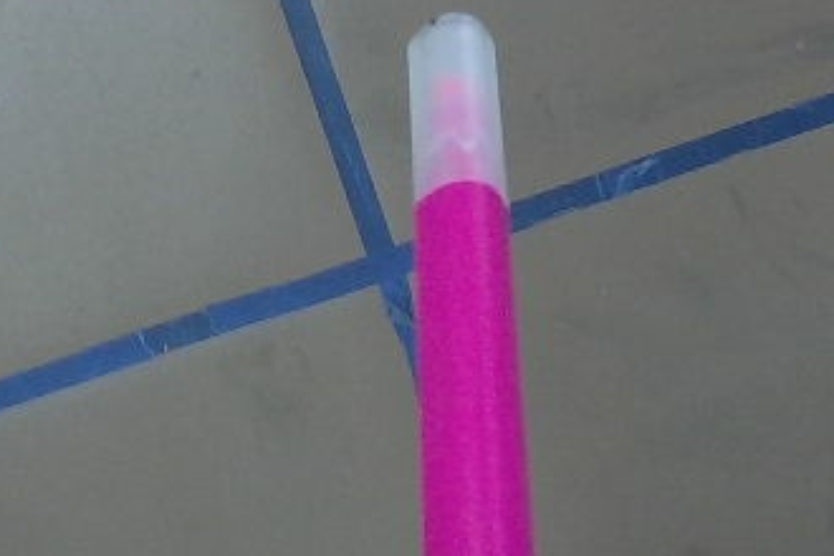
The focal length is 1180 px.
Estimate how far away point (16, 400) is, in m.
0.39
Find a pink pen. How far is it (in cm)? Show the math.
Location: (473, 433)
Opposite edges: (423, 431), (521, 424)
Span in pixels = √((521 − 423)² + (431 − 424)²) = 98 px
True span ≈ 1.4 cm
Depth = focal length × true span ÷ span in pixels = 1180 × 1.4 ÷ 98 = 16.9 cm
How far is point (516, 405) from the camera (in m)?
0.17
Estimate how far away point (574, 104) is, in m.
0.40
